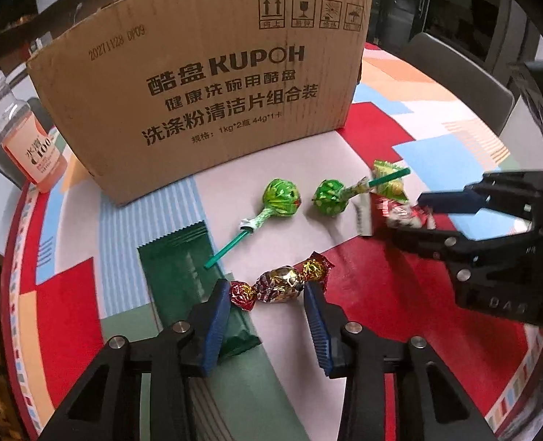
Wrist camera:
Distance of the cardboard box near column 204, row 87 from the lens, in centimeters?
11.8 centimeters

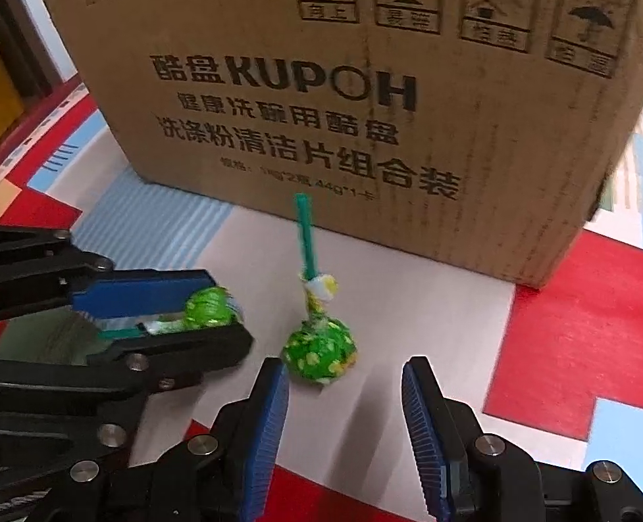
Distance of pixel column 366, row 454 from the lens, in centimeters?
13.7 centimeters

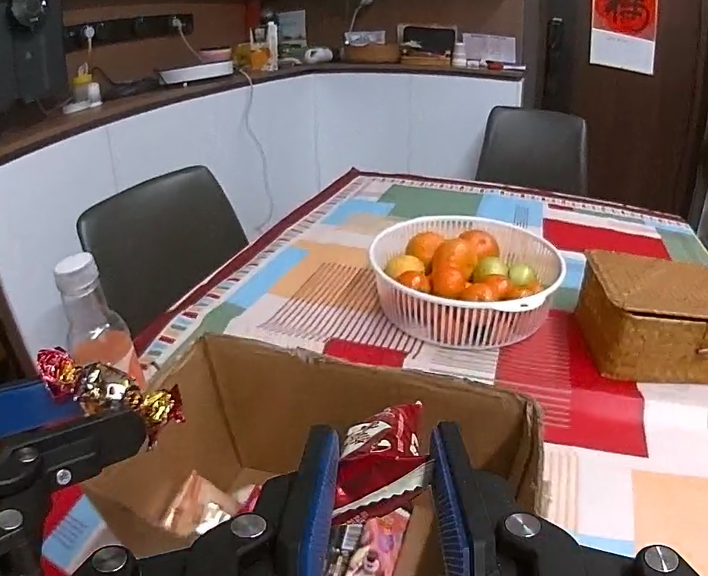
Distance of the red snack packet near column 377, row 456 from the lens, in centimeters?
11.7 centimeters

